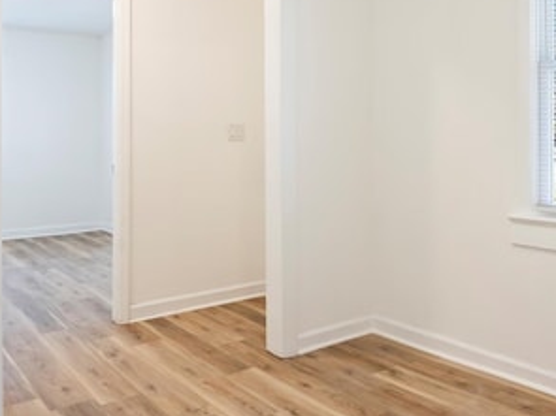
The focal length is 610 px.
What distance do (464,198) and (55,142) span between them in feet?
21.2

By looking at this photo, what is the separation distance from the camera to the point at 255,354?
355cm

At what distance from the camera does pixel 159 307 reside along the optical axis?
4.39m

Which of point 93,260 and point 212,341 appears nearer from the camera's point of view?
point 212,341

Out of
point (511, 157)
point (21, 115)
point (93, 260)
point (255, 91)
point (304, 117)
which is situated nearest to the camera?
point (511, 157)

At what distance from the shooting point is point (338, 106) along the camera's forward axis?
3563 millimetres

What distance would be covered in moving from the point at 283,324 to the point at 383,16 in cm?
188

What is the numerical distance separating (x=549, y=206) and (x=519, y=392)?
877mm

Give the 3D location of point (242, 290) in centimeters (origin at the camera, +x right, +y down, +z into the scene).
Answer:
(-23, 59, 470)

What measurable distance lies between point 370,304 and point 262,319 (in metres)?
0.76

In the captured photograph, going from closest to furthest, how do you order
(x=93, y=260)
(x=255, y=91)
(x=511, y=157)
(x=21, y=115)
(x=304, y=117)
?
(x=511, y=157), (x=304, y=117), (x=255, y=91), (x=93, y=260), (x=21, y=115)

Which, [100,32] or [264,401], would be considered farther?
[100,32]

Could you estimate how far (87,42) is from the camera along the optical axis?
27.5 ft

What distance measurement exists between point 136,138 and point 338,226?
152 cm

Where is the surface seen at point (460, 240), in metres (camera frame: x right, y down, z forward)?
(0.98, 0.17, 3.17)

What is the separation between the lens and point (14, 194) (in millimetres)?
8152

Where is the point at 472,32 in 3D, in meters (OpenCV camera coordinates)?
(1.00, -0.90, 2.96)

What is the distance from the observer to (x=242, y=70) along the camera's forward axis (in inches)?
179

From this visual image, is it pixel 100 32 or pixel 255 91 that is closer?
pixel 255 91

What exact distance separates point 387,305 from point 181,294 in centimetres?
150

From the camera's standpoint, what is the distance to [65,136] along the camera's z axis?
8369mm

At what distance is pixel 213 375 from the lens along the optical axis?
130 inches

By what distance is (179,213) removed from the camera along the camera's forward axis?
4426mm
